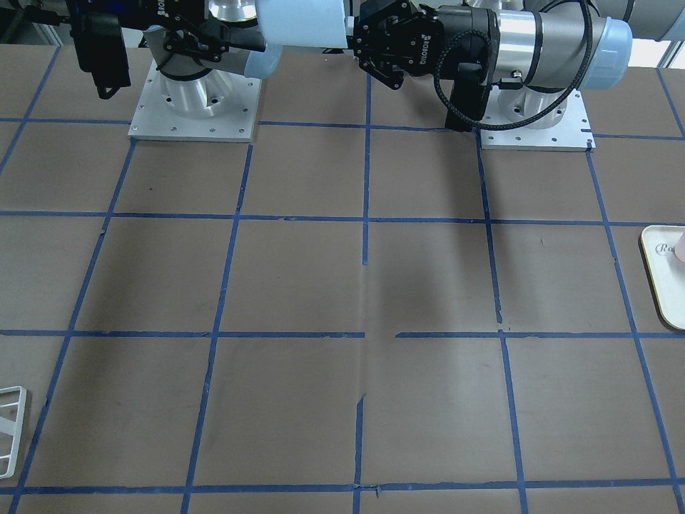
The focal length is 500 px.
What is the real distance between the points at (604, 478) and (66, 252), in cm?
99.5
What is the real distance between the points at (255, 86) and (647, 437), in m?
1.04
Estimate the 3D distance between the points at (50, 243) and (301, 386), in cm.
54.5
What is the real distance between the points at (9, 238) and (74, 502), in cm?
50.9
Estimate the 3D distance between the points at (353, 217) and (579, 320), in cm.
46.3
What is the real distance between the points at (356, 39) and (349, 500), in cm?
61.8
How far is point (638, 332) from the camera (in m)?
0.88
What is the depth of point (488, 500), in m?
0.73
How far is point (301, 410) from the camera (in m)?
0.79
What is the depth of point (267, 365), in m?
0.82
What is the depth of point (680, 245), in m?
0.93
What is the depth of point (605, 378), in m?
0.83
